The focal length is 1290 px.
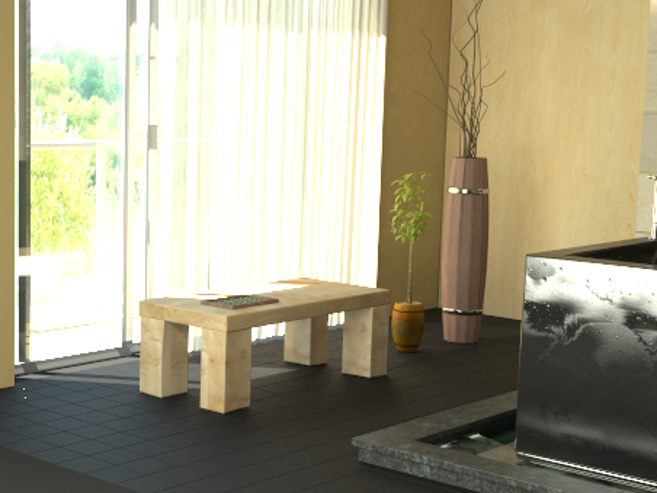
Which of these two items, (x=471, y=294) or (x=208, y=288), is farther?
(x=471, y=294)

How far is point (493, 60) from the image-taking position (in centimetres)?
772

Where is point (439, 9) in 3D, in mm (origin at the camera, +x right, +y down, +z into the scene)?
(651, -1404, 7778)

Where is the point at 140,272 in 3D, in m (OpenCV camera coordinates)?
(-0.93, 0.13, 6.32)

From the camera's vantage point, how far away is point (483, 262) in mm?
6901

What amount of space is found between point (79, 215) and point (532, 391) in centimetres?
239

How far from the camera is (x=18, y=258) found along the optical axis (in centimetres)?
567

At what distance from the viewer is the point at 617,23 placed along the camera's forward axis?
723 cm

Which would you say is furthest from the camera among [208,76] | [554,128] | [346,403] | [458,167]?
[554,128]

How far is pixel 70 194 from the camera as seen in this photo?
5.88m

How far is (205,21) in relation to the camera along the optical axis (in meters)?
6.18

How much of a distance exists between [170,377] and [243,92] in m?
1.67

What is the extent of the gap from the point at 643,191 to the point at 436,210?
1.47 m

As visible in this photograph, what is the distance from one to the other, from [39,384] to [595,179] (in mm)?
3428

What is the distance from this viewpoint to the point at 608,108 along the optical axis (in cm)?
730

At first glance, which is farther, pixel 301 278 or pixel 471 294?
pixel 471 294

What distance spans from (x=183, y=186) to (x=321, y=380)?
1.15m

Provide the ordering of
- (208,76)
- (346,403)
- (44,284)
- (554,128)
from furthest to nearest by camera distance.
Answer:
1. (554,128)
2. (208,76)
3. (44,284)
4. (346,403)

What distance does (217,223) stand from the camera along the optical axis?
6370 mm

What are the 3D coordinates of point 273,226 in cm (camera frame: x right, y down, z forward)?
(-29, -11, 672)

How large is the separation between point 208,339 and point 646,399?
1.76 meters

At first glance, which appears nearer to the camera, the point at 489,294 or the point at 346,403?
the point at 346,403

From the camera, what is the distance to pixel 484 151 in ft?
25.6
